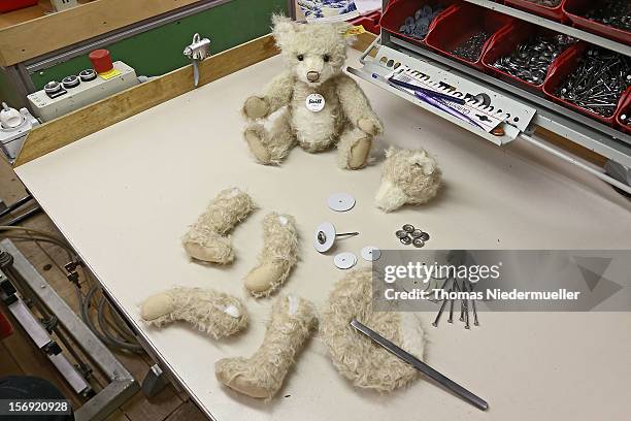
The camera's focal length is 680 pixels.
the control panel or the long metal tool in front = long metal tool
farthest of the spot at 307,278 and the spot at 314,118 = spot at 314,118
distance camera to the teddy bear located at 311,99 (inches) = 44
